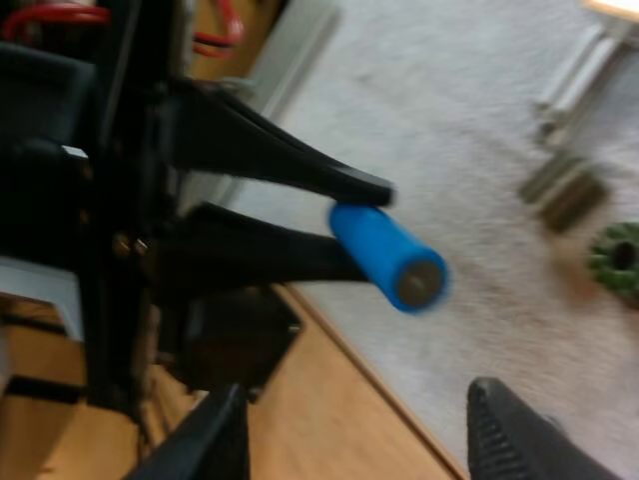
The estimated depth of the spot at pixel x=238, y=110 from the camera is 185mm.
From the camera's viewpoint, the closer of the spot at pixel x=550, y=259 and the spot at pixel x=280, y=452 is the spot at pixel x=550, y=259.
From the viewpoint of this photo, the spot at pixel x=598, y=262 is 332mm away.
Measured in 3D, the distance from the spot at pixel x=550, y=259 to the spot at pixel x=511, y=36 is 188mm.
